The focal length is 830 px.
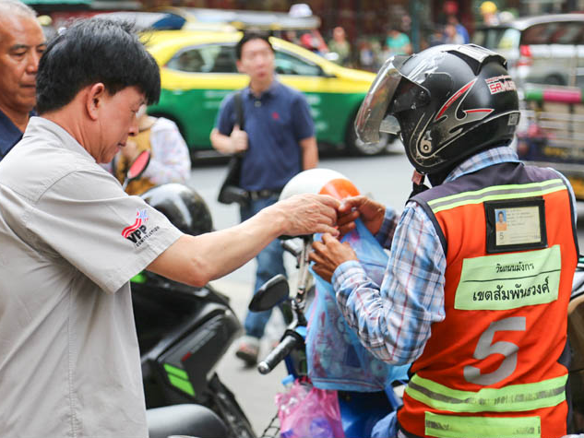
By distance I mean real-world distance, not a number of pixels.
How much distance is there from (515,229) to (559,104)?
6659 millimetres

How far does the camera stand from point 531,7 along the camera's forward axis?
88.5ft

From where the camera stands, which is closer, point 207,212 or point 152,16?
point 207,212

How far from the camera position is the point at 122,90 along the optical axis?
205 cm

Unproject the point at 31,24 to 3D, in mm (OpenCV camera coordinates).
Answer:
(-1036, -776, 3346)

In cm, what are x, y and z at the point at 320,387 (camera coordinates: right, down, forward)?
(9, 52, 255)

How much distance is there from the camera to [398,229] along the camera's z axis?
2.03 metres

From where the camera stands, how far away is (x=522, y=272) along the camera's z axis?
80.7 inches

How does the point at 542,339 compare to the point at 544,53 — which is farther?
the point at 544,53

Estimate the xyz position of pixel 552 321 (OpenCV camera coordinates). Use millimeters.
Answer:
(662, 261, 2110)

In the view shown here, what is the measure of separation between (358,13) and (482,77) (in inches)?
890

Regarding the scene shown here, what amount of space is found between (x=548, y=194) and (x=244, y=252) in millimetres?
781

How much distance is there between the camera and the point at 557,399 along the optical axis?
2.13m

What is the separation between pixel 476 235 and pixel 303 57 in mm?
10953

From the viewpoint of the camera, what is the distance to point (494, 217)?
6.60ft

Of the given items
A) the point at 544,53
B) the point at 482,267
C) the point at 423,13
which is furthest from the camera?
the point at 423,13

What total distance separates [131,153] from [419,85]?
2549mm

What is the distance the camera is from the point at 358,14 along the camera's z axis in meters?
24.0

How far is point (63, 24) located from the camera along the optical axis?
243 cm

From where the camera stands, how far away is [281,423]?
9.01ft

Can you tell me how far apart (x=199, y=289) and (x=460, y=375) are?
1565 mm

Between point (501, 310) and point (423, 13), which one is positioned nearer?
point (501, 310)

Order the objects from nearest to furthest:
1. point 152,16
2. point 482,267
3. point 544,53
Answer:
point 482,267 → point 152,16 → point 544,53
